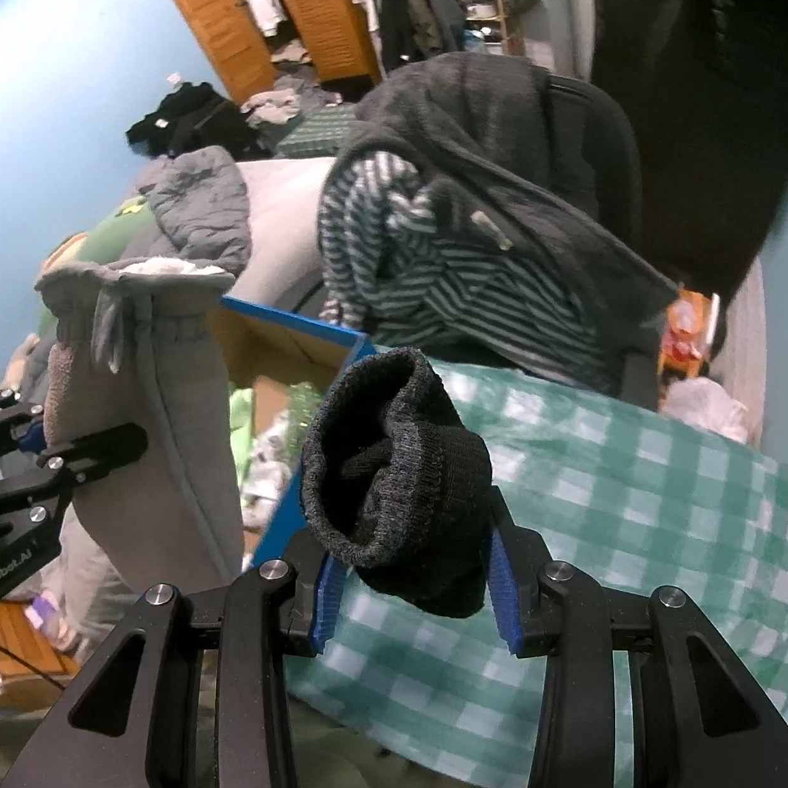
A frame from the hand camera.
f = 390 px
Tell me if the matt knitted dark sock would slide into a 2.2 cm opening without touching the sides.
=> no
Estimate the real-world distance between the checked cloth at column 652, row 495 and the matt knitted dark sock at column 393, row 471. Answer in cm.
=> Looks like 32.9 cm.
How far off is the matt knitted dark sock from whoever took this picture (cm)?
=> Maybe 8.3 cm.
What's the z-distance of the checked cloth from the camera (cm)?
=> Its depth is about 31.0 cm.
